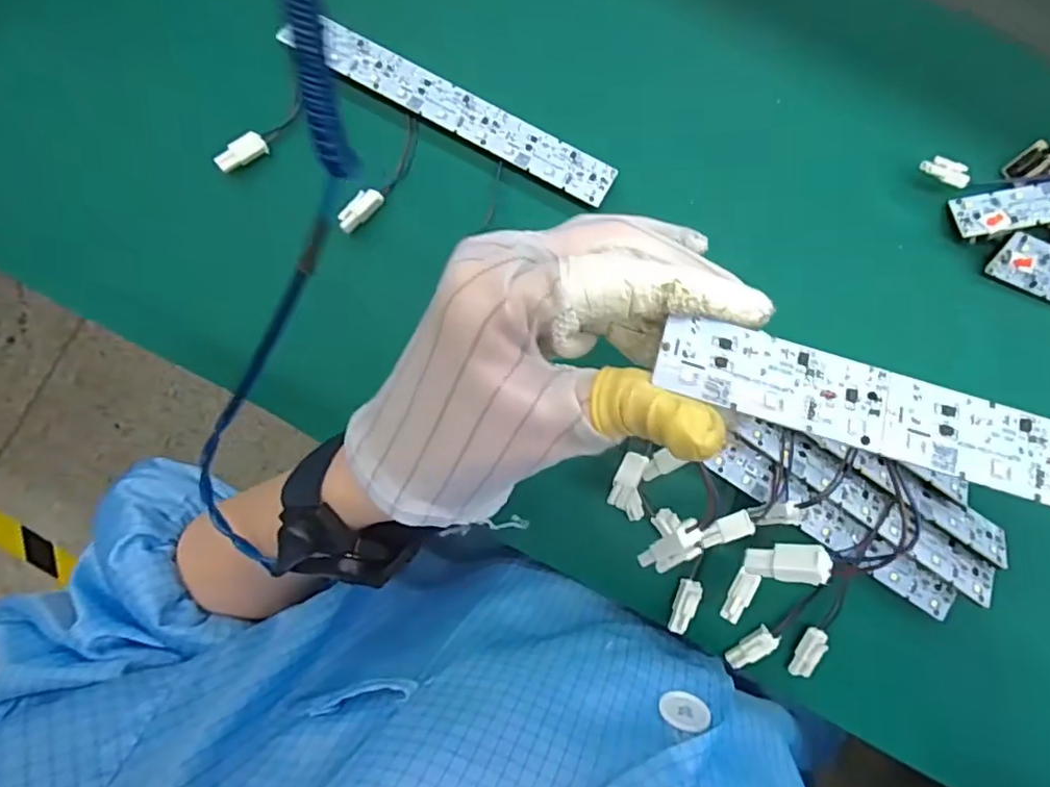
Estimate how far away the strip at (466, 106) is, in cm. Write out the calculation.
Edge pixels: (326, 44), (609, 191)
Physical size: about 17.0 cm
Size in the image = sqrt((609 - 326)^2 + (191 - 44)^2) = 319 px
Focal length: about 600 px
Depth = focal length * physical size / size in the image = 600 * 17.0 / 319 = 32.0 cm
